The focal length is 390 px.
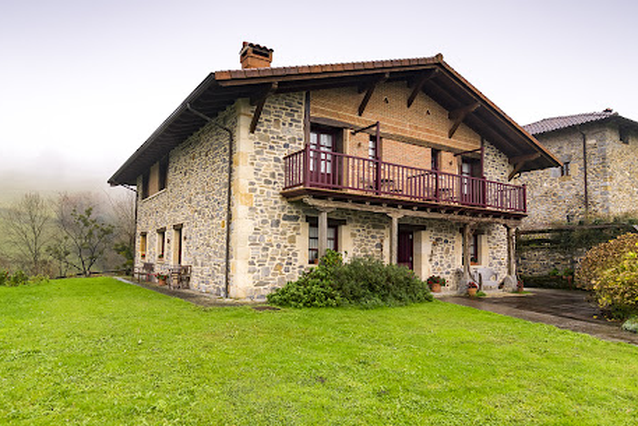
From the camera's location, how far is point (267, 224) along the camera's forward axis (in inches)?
398

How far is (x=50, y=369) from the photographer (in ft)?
13.5

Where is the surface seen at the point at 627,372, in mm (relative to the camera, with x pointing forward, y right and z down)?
(4314, 3454, 1787)

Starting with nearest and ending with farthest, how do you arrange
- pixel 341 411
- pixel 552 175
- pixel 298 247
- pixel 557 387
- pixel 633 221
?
pixel 341 411
pixel 557 387
pixel 298 247
pixel 633 221
pixel 552 175

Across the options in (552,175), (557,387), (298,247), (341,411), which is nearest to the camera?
(341,411)

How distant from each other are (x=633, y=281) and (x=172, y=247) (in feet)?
43.8

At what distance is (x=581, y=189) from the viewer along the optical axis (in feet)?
63.2

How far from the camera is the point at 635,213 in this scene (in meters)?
18.1

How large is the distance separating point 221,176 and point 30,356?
672cm

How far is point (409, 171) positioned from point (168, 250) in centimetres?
937

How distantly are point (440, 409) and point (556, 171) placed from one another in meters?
20.7

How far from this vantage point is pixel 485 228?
14.8 meters

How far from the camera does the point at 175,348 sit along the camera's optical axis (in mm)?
5046

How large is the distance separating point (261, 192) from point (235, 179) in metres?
0.74

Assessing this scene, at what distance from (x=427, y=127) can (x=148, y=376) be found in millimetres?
12029

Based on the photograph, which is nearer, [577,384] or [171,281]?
[577,384]

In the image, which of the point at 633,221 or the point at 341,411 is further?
the point at 633,221

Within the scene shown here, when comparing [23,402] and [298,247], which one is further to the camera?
[298,247]

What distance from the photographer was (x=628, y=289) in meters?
7.65

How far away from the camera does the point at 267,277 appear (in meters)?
9.95

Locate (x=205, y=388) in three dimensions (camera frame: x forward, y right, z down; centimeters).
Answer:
(359, -107, 166)

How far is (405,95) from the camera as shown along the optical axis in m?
13.1

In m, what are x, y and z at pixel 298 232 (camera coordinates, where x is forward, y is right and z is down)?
(10.59, -0.58, 0.54)
